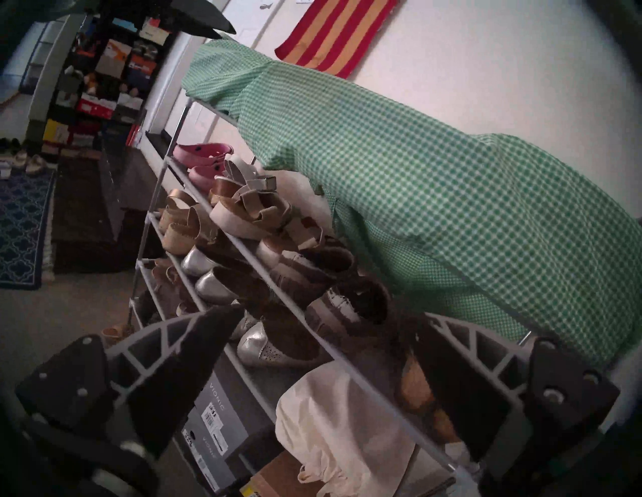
**Has the point at x=207, y=187 got more than 40 centimetres of space between it and the camera?**
yes

**Given 100 centimetres, is the point at x=112, y=123 nearer the camera than that?**
no

**Which object has the greater depth, the point at x=422, y=61 or the point at x=318, y=271?**
point at x=422, y=61

**Need to know the nearer one: the point at x=326, y=86 or the point at x=502, y=104.**
point at x=326, y=86

**Estimate the real-world distance between the point at x=422, y=61 and the point at x=502, y=104. Use centimetres.**
22.7

**Along the viewing direction, how far away is the point at x=145, y=246 in centimetres?**
75.9

**Q: distance between the point at x=207, y=187 and the point at x=112, y=123 in centimetres?**
183.3

**Length of the straight line joining the point at x=326, y=86 and the point at x=145, y=246 in centimetres?**
78.5

